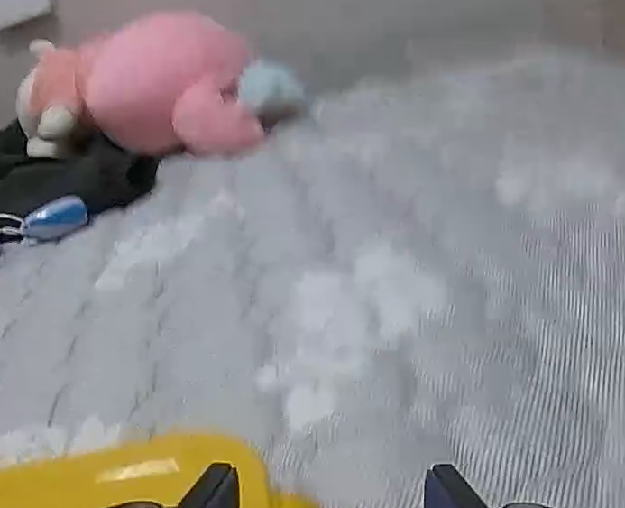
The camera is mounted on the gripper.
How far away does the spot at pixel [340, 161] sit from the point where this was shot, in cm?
That's 75.8 centimetres.
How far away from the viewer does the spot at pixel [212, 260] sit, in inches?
Depth: 21.8 inches.
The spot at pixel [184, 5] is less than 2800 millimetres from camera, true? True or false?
True.
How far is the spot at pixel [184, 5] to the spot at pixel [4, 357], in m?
Just about 0.904 metres.
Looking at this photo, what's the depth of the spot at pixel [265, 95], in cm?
That's 96.7 centimetres.
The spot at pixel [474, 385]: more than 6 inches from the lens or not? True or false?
True.
